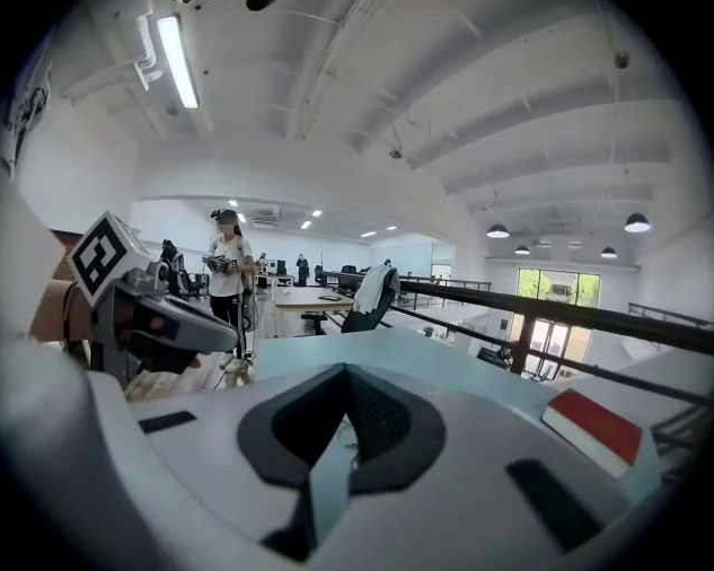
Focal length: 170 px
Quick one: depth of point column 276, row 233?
roughly 5.30 m
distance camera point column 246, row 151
roughly 2.17 m
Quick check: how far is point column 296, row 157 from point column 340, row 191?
roughly 1.06 m
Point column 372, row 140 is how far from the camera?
roughly 2.60 m
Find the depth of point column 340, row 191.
roughly 3.06 m
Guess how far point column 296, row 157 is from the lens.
roughly 2.57 m
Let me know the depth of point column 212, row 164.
roughly 1.95 m
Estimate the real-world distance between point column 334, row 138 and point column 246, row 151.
roughly 1.69 m
